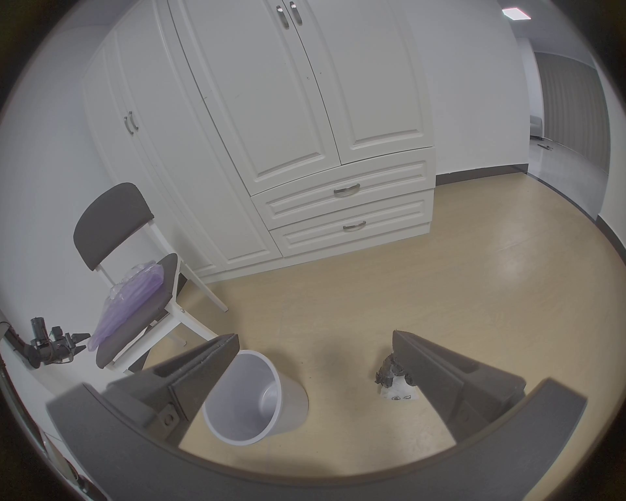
From the camera's point of view, which is nearer: pixel (364, 138) or pixel (397, 227)?
Pixel (364, 138).
Range to pixel (384, 101)?
Around 44.2 cm.
Estimate the distance from the camera to pixel (229, 309).
Around 84.1 cm.
Is pixel (300, 213) nearer to the camera than pixel (377, 373), or the other way round?
Pixel (377, 373).
Guess how far pixel (275, 334) is from the lens.
Around 65.3 cm.
Q: distance between pixel (300, 213) and pixel (364, 138)?
Around 39.7 cm.
